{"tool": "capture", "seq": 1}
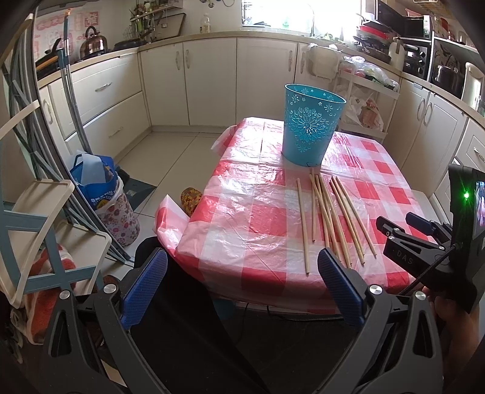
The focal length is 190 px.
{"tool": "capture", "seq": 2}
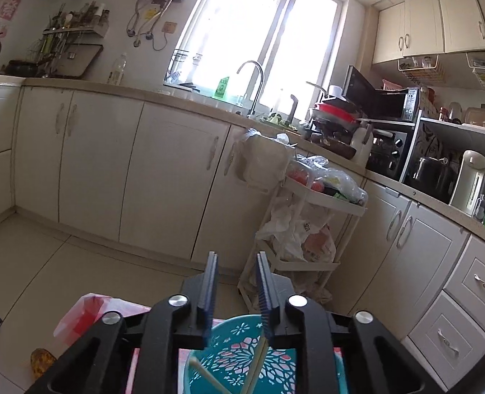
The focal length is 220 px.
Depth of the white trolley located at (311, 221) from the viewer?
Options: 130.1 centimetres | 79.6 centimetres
79.6 centimetres
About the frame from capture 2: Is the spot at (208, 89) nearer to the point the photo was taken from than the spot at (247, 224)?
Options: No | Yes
No
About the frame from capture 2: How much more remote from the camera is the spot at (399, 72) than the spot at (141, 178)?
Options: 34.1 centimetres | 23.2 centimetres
23.2 centimetres
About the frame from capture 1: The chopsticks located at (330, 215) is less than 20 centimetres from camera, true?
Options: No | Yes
No
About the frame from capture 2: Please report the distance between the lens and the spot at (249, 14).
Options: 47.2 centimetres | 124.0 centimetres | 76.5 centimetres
124.0 centimetres
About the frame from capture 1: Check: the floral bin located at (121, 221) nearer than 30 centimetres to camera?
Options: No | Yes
No
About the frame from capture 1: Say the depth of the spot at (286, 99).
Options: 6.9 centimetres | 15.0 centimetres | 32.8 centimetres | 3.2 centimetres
32.8 centimetres
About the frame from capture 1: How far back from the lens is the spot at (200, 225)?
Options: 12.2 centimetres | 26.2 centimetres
26.2 centimetres
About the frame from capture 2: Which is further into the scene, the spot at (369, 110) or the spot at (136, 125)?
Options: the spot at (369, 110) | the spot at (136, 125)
the spot at (369, 110)
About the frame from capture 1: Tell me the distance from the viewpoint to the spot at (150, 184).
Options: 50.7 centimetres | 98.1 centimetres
98.1 centimetres
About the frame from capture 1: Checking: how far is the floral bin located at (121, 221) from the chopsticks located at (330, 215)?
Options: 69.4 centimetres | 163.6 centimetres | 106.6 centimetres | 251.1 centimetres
69.4 centimetres
